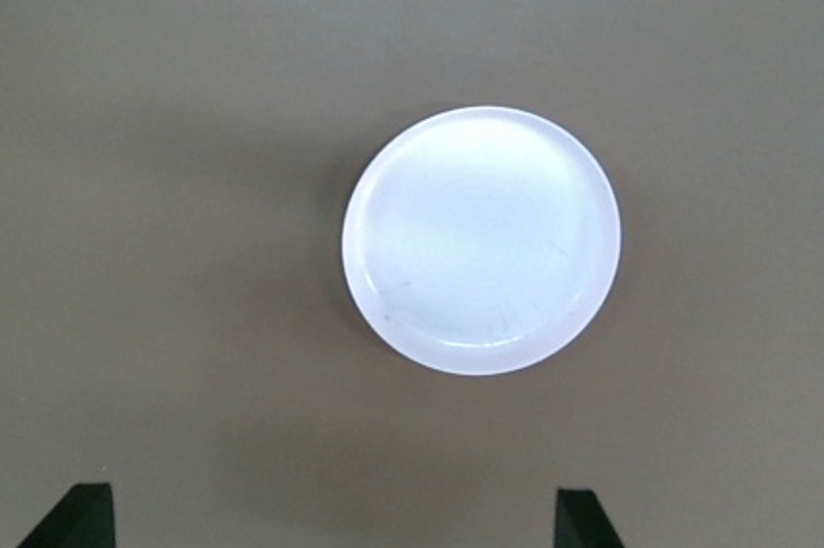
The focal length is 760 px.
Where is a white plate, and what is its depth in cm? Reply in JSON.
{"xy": [484, 218], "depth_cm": 50.7}
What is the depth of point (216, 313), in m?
0.527
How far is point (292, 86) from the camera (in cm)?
48.9
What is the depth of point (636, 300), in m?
0.530
